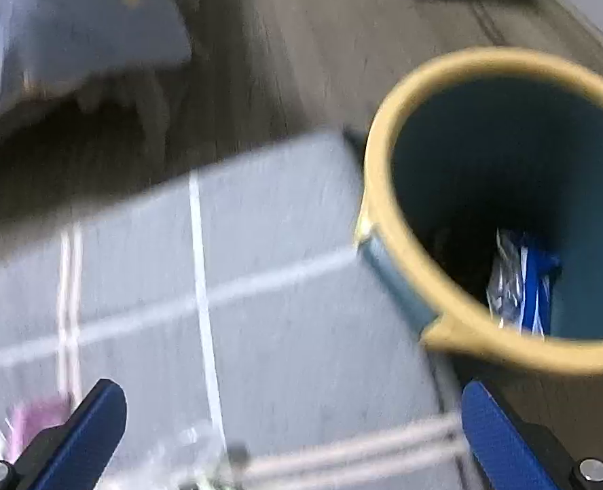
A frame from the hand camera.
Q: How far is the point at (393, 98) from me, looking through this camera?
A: 28.8 centimetres
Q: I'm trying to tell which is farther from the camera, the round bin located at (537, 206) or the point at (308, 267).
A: the round bin located at (537, 206)
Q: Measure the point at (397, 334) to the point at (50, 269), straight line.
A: 29.8 centimetres
